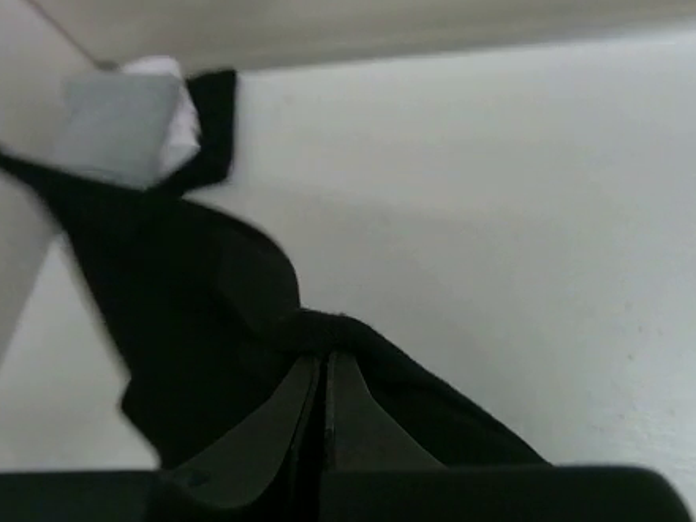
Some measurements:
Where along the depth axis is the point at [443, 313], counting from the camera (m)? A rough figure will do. It's roughly 0.56 m from the lens.
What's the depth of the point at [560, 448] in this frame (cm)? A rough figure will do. Maybe 47 cm.
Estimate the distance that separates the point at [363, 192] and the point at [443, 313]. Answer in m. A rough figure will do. About 0.17 m, straight-line.
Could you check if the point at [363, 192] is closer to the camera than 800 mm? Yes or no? yes
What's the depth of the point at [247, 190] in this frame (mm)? Approximately 725 mm.
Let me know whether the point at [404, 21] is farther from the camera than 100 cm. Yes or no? no
